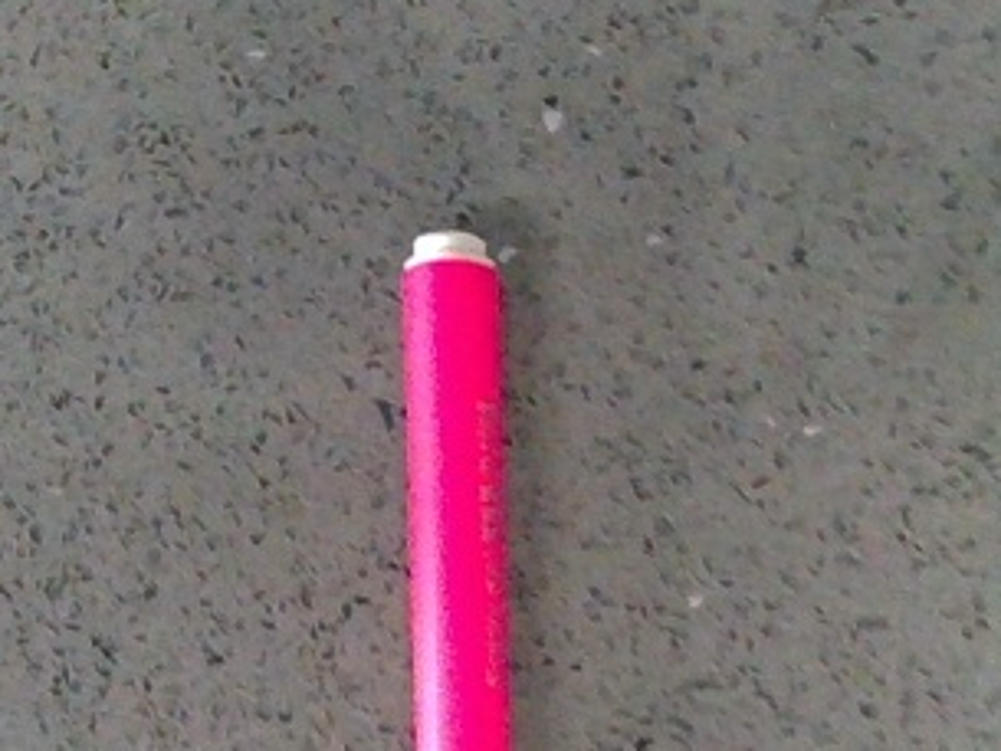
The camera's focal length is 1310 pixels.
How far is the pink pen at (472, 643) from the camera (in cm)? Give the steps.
Physical size ≈ 1.5 cm
Edge pixels: (415, 645), (507, 642)
Size in the image = sqrt((507 - 415)^2 + (645 - 642)^2) = 92 px
Depth = focal length * physical size / size in the image = 1310 * 1.5 / 92 = 21.4 cm
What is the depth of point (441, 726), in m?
0.208
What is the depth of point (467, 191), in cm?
22.2
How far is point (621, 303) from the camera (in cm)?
21.7
